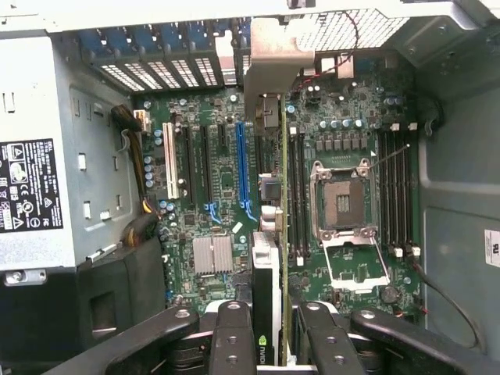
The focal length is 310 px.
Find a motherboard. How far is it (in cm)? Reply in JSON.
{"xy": [212, 171], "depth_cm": 36.1}
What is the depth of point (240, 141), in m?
0.352
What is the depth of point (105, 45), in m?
0.243
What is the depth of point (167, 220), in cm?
36.5
